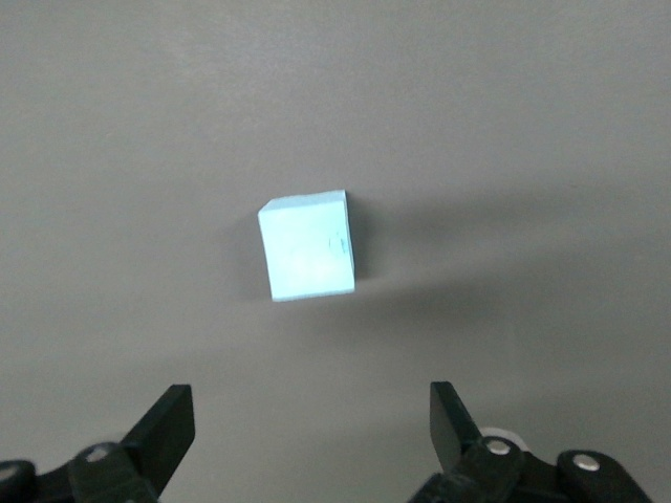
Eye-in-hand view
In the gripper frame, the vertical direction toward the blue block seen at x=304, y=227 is up.
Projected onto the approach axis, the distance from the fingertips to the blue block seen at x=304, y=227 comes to 8.1 cm.
